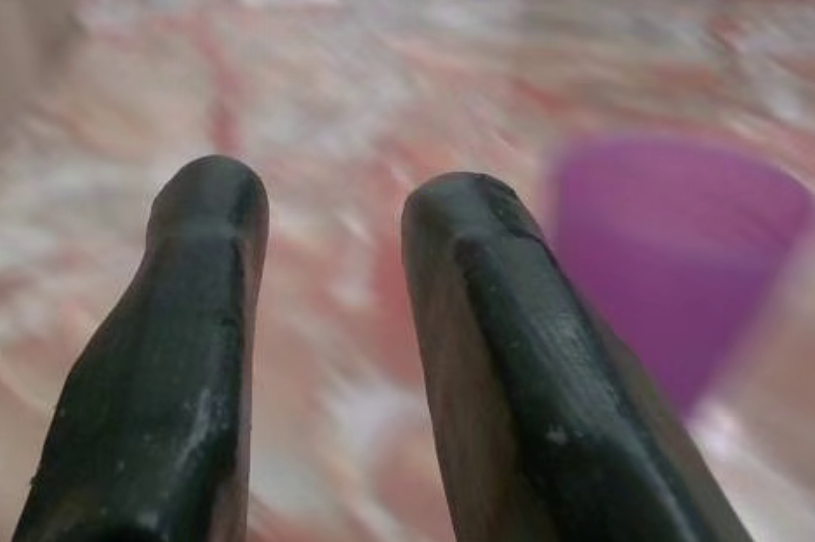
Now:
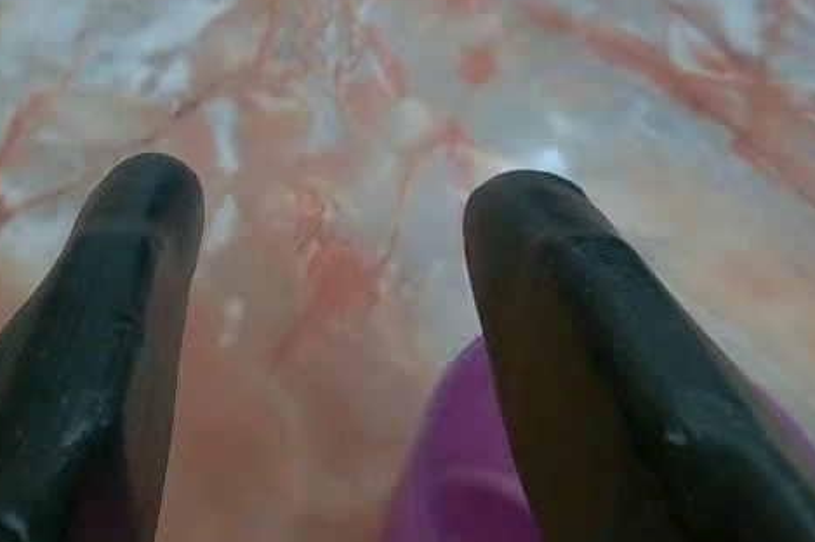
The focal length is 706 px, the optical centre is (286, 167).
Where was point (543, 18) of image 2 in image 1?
[626, 115]
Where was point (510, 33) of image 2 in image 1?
[602, 124]
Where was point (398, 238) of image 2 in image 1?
hidden
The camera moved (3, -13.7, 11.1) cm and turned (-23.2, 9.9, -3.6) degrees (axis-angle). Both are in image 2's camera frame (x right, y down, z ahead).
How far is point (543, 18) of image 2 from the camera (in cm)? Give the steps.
In image 1: (626, 115)
Lens distortion: small
Without the rotation = (626, 115) rotated by (23.2, -9.9, 3.6) degrees = (525, -164)
Parallax in y = -164 − 18 = -182 px
Pixels from centre = -164 − 167 = -331 px
Depth = (focal length × move down − pixels from centre × move ahead) ÷ parallax = (706 × (-13.7) − (-331) × 11.1) ÷ (-182) = (-9672.2 − (-3674.1)) ÷ (-182) = -5998.1 ÷ (-182) = 33.0 cm
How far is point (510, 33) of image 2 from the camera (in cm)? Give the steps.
In image 1: (602, 124)
Lens distortion: small
Without the rotation = (602, 124) rotated by (23.2, -9.9, 3.6) degrees = (500, -157)
Parallax in y = -157 − 33 = -190 px
Pixels from centre = -157 − 167 = -324 px
Depth = (focal length × move down − pixels from centre × move ahead) ÷ parallax = (706 × (-13.7) − (-324) × 11.1) ÷ (-190) = (-9672.2 − (-3596.4)) ÷ (-190) = -6075.8 ÷ (-190) = 32.0 cm
